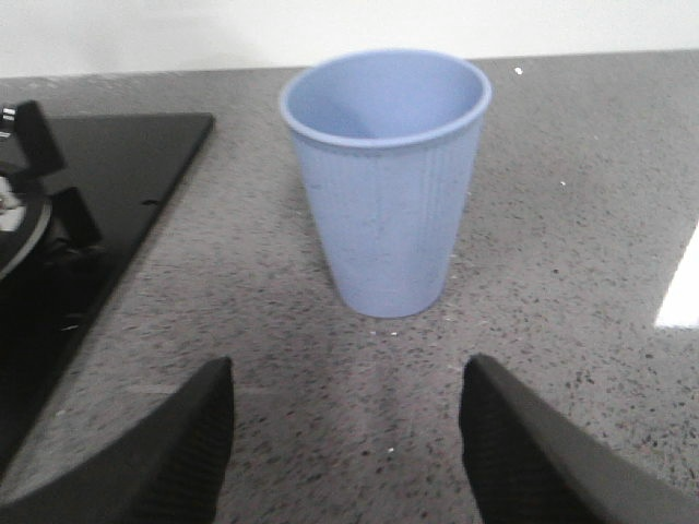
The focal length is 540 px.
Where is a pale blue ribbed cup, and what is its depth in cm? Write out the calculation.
Position in the image: (384, 122)
Opposite edges: (371, 51), (443, 285)
Size in the image = √((443 − 371)² + (285 − 51)²) = 245 px
True size ≈ 11.4 cm
Distance = focal length × true size / size in the image = 540 × 11.4 / 245 = 25.1 cm
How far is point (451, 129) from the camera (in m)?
0.184
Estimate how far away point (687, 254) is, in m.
0.281
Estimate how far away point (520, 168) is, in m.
0.351
